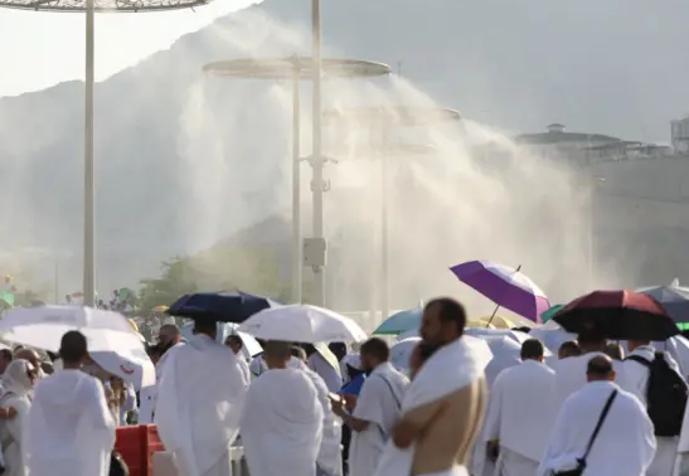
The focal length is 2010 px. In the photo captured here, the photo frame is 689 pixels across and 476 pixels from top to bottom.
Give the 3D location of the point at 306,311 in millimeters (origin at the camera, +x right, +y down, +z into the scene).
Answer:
(-278, 542, 14791)

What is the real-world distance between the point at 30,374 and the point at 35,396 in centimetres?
141

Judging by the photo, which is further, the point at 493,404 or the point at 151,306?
the point at 151,306

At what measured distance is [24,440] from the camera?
47.6 ft

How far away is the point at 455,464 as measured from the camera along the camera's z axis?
31.3 feet

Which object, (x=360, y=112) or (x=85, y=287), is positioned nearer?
(x=85, y=287)

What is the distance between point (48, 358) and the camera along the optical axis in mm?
19835

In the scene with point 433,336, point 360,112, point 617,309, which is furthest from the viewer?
point 360,112

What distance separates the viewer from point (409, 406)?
9.43 meters

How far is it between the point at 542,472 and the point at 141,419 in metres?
9.45

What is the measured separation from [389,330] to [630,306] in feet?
29.1

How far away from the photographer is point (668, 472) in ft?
49.8

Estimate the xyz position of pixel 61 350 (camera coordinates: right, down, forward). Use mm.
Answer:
(-1791, 712, 12715)

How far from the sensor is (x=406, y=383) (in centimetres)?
1414

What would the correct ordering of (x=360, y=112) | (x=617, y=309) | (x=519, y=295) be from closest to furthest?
(x=617, y=309), (x=519, y=295), (x=360, y=112)

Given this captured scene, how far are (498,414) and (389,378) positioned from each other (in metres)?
0.98

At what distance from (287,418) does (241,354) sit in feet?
18.7

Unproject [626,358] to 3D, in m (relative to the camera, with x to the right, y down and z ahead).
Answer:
(2.06, 0.88, 14.66)

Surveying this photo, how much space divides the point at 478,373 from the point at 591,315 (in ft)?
14.6

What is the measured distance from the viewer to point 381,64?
146 ft

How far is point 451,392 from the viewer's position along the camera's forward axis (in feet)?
30.8

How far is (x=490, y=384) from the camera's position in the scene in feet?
54.2

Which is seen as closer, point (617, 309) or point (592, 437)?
point (592, 437)
